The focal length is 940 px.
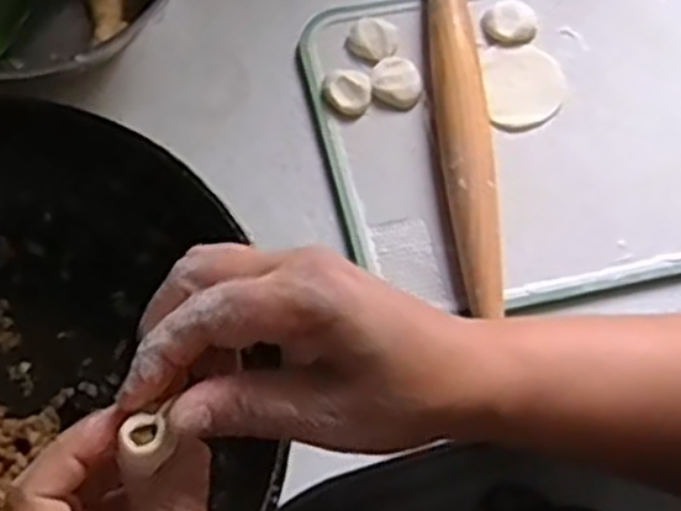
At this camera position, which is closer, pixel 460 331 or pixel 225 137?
pixel 460 331

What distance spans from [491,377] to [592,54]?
46.1 centimetres

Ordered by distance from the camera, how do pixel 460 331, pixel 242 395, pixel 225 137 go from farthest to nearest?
pixel 225 137, pixel 460 331, pixel 242 395

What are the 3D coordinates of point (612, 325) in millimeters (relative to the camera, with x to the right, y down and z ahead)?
(105, 27, 370)

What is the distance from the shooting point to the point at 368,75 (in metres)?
0.686

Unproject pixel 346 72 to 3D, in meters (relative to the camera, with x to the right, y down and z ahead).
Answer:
(0.003, -0.135, 0.689)

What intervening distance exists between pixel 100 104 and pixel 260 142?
4.72 inches

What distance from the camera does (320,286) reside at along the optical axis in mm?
311

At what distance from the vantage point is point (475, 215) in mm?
627

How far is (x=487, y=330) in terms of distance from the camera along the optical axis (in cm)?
35.4

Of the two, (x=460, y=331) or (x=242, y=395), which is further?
(x=460, y=331)

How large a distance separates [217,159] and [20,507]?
396 mm

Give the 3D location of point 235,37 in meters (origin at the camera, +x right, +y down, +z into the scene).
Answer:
(-0.081, -0.166, 0.710)

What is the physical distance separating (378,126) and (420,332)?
0.368 m

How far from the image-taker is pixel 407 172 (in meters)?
0.665

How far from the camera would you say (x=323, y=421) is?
0.315 m

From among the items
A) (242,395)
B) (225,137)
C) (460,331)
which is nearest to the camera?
(242,395)

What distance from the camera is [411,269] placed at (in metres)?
0.641

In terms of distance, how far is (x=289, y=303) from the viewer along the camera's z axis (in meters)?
0.307

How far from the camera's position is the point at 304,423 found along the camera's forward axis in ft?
1.034

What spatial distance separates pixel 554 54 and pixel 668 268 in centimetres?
18.3

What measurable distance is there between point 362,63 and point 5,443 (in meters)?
0.364
